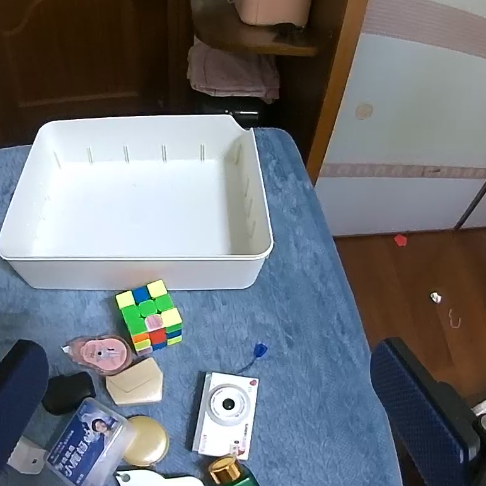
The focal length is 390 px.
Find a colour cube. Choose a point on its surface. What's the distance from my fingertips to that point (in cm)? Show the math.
Where the fingertips would meet: at (214, 337), depth: about 12.9 cm
Colour cube: at (150, 314), depth: about 38.6 cm
Ahead = object depth - fingertip depth = 38.6 - 12.9 = 25.7 cm
Right of the fingertips: about -6.2 cm
Down from the fingertips: about 4.9 cm
Straight-line distance = sqrt(ahead^2 + right^2 + down^2) = sqrt(25.7^2 + (-6.2)^2 + 4.9^2) = 26.9 cm
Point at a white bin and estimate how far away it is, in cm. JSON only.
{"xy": [118, 203], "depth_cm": 54.4}
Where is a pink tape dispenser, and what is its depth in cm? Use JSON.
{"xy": [108, 355], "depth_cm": 39.2}
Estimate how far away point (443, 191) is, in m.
1.194
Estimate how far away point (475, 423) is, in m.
0.067
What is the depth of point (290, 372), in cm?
40.3
